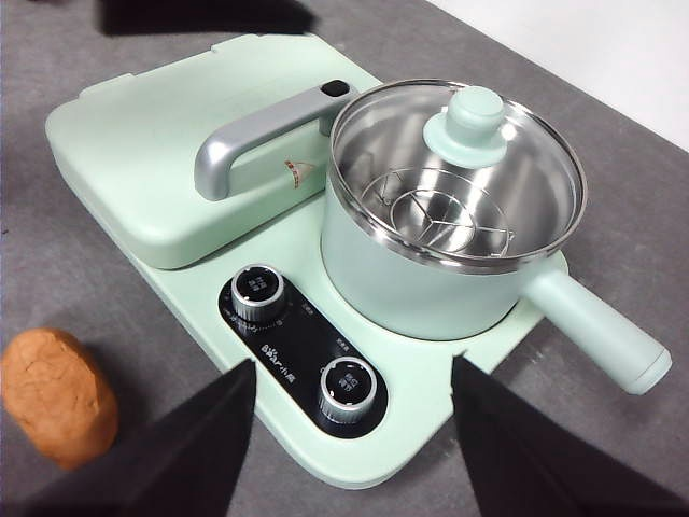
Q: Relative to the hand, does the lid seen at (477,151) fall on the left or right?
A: Right
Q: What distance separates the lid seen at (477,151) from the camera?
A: 10.8 inches
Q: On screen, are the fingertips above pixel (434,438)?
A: Yes
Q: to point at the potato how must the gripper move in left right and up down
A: 6.7 inches left / 4.1 inches down
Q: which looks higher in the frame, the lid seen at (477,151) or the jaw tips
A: The lid seen at (477,151)
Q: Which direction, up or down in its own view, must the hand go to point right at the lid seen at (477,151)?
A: Up
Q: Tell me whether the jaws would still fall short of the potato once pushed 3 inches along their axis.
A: Yes
